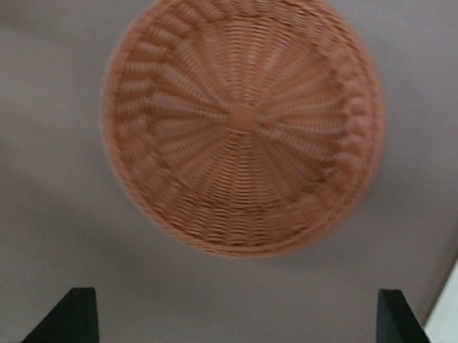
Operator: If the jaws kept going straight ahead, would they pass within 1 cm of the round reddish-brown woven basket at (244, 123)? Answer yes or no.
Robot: No.
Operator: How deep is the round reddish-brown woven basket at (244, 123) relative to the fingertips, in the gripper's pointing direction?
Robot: 37.5 cm.
